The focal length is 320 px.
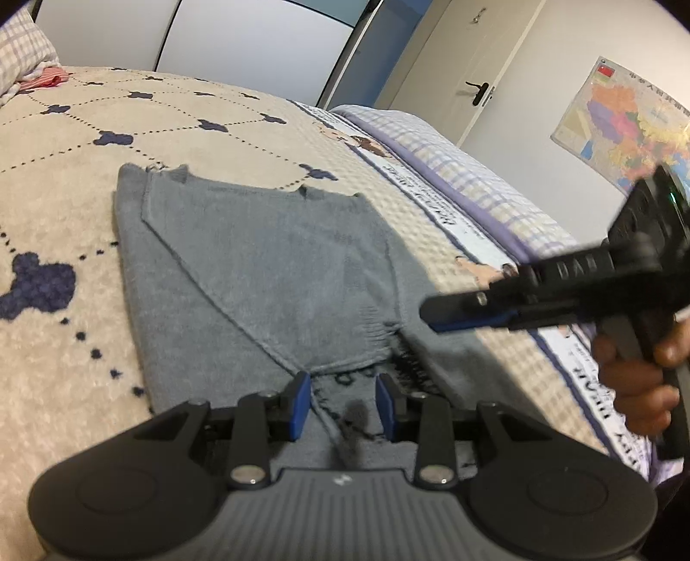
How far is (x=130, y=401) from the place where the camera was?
118 mm

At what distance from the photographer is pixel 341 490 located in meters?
0.056

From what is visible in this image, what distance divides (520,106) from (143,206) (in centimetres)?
209.4

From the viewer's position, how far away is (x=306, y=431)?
0.141 meters

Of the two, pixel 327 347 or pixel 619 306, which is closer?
pixel 619 306

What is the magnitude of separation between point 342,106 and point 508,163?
3.543 ft

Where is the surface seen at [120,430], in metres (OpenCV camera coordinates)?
(-0.095, 0.054, 0.106)

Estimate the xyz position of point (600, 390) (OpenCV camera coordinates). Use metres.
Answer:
(0.376, 0.127, 0.346)

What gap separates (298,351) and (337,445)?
55 mm

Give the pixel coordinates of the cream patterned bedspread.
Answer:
(65,207)

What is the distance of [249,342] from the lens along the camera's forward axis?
0.163 meters

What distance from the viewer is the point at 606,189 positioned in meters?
1.161

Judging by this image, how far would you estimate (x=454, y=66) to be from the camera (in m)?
1.655

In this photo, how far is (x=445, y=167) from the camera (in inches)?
31.03

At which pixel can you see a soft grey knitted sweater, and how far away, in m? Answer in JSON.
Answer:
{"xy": [268, 276], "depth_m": 0.206}

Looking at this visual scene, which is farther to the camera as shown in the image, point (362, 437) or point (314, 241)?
point (314, 241)

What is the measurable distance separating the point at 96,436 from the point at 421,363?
20.2 centimetres

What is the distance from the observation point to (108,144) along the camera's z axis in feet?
0.923

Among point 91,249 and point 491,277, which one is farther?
point 491,277
